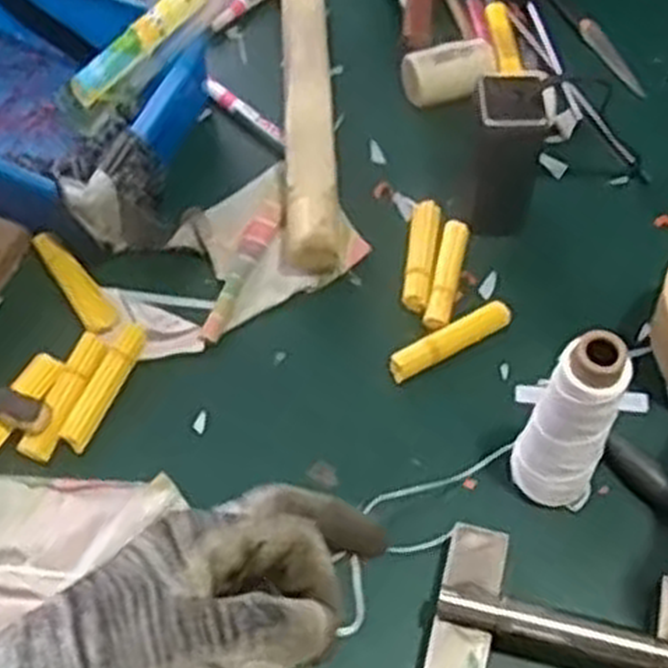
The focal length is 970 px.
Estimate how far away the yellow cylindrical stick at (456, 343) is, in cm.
74.1
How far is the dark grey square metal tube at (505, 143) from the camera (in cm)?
75.2
